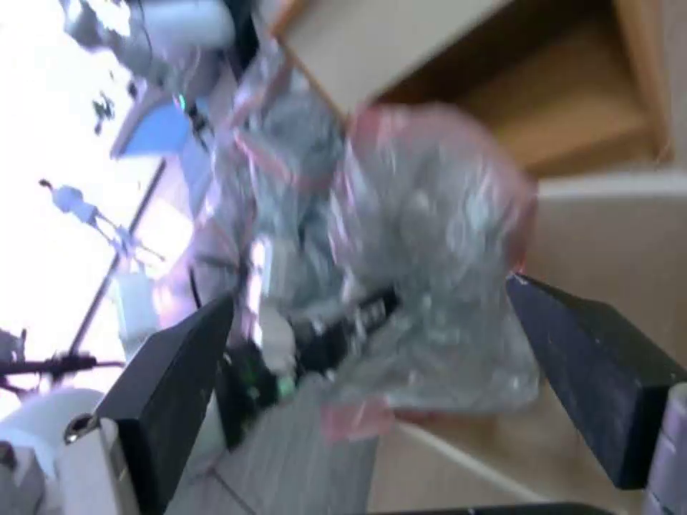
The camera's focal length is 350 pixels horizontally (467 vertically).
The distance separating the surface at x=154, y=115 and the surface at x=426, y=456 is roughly four hundred twenty-five centimetres.
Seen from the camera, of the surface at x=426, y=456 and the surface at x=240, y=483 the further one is the surface at x=240, y=483.
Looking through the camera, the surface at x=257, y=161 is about eighty-eight centimetres away.
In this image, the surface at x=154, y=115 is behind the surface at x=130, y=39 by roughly two hundred sixty-seven centimetres.
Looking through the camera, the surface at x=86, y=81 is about three hundred sixty-seven centimetres away.
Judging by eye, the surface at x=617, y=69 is fifty centimetres from the camera.
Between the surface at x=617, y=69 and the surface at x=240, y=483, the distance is ninety-seven centimetres.
